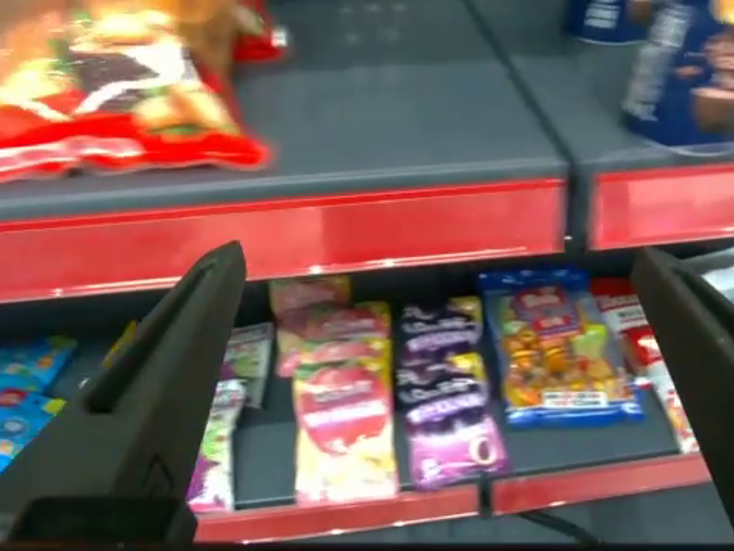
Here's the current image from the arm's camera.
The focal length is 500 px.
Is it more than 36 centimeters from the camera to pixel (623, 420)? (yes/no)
yes

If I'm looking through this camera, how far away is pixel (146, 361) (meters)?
0.089 meters

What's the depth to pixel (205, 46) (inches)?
11.3 inches

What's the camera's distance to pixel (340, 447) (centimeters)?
57.7 centimeters

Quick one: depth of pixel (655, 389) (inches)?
23.7 inches

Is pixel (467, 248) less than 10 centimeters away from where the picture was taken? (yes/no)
no

